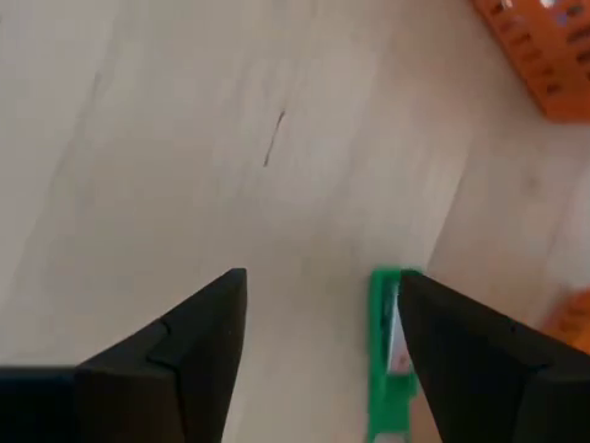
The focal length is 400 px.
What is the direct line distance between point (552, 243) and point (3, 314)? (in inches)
The distance is about 8.1 inches.
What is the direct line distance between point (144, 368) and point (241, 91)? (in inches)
The distance is about 4.2 inches.
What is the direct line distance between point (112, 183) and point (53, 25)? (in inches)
The distance is about 2.2 inches.
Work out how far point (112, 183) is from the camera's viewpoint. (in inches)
That's 5.3 inches.
